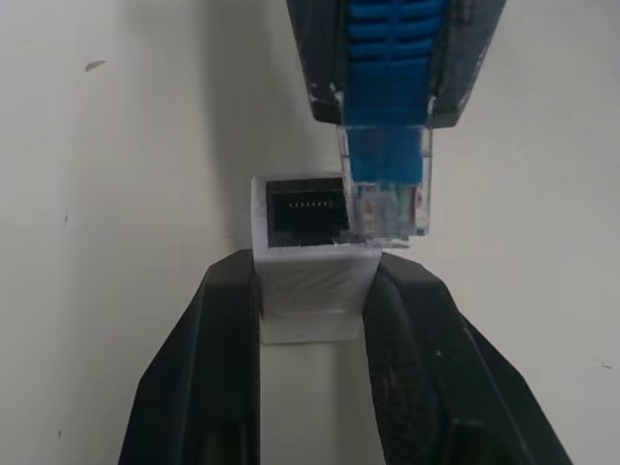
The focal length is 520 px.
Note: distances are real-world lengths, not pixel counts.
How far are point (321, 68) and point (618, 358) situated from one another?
0.086 m

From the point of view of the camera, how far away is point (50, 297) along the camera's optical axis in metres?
0.105

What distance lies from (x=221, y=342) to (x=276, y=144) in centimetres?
6.8

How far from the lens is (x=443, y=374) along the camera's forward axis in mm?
66

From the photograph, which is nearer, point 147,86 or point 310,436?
point 310,436

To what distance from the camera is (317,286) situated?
8.9 cm

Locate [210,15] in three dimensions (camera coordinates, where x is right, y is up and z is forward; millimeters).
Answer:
(-28, 61, 143)

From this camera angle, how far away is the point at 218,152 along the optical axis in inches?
4.88

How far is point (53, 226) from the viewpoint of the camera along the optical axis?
0.112m

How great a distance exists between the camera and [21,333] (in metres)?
0.102

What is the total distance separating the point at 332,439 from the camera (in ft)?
0.313

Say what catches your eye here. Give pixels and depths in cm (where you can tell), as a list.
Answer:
- small white boxy plastic coupler (307,266): 8.4 cm
- pale clear plug (386,185)

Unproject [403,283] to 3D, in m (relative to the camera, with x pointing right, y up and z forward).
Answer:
(0.014, -0.008, 0.081)

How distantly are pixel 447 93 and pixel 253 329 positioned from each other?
0.039m

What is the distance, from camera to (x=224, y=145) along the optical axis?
0.125 m

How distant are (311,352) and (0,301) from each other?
66 mm

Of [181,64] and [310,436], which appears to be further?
[181,64]

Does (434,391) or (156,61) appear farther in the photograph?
(156,61)
